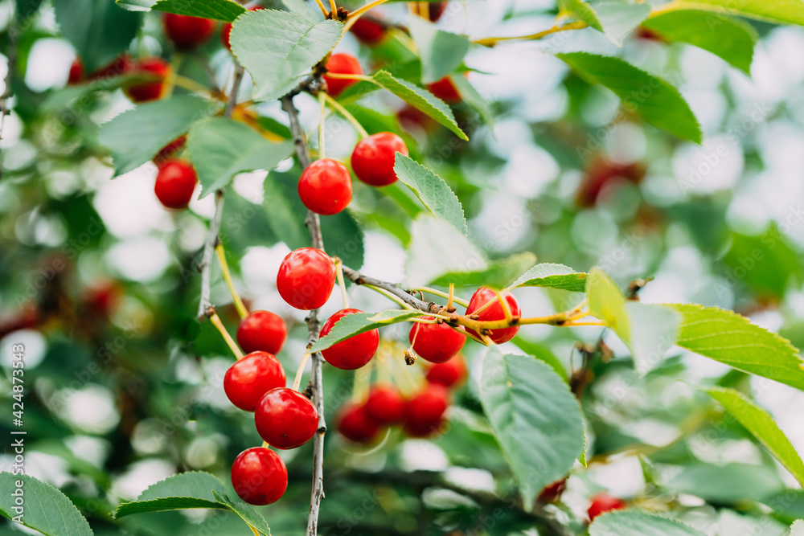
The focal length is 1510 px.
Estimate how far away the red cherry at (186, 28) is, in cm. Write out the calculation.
Edges: (162, 19), (215, 27)
True size ~ 2.2 cm
Size in pixels = sqrt((215 - 162)**2 + (27 - 19)**2) = 54 px
Distance from the camera = focal length * true size / size in pixels = 1510 * 2.2 / 54 = 61.5 cm
